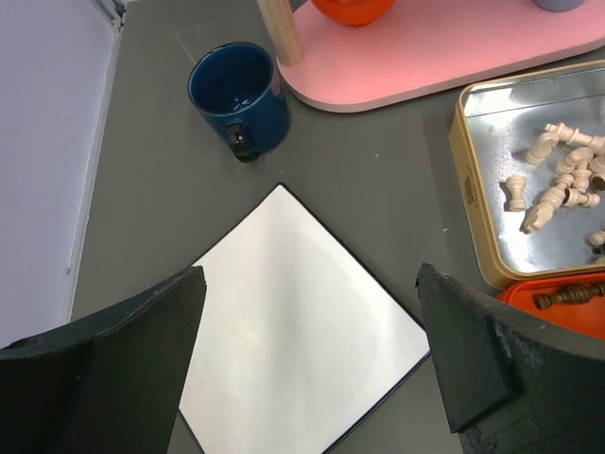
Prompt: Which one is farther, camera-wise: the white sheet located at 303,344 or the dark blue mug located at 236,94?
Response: I think the dark blue mug.

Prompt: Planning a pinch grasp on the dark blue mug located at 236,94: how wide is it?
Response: Somewhere near 11.4 cm.

